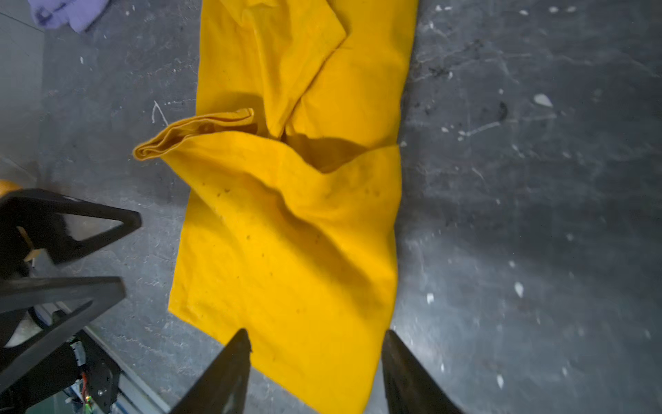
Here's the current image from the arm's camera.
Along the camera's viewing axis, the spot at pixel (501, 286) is 146 mm out.
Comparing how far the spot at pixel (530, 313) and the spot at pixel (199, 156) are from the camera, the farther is the spot at pixel (199, 156).
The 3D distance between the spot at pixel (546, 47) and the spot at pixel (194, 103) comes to 295 mm.
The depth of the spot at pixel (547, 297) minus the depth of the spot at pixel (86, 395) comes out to -220 mm.
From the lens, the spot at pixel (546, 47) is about 133 mm away.
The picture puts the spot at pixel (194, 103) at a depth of 255 mm.
